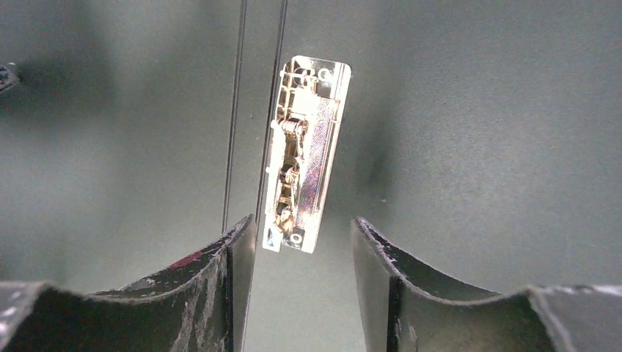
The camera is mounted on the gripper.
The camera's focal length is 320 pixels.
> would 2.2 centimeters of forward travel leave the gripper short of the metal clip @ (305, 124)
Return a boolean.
True
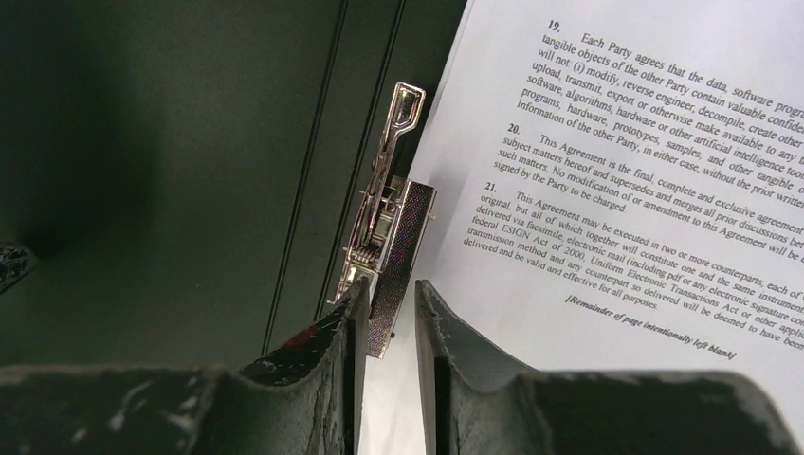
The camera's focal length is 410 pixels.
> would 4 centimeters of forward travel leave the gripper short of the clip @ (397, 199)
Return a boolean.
False
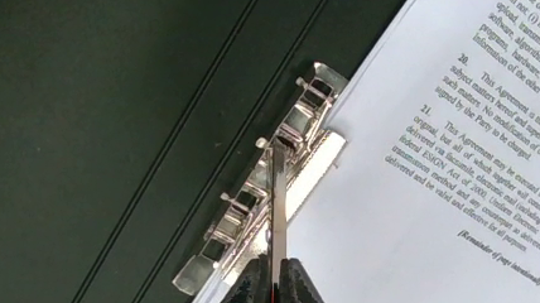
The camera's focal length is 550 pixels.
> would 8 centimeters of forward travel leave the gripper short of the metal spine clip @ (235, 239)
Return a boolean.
False
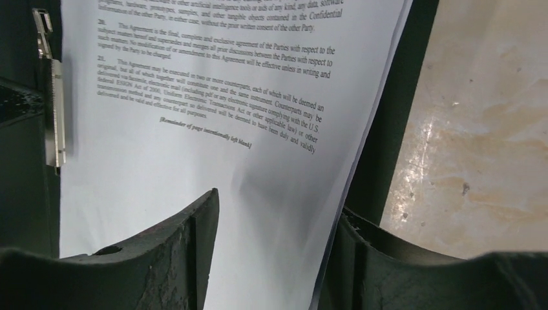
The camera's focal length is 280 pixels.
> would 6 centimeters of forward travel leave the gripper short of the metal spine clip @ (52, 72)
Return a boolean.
True
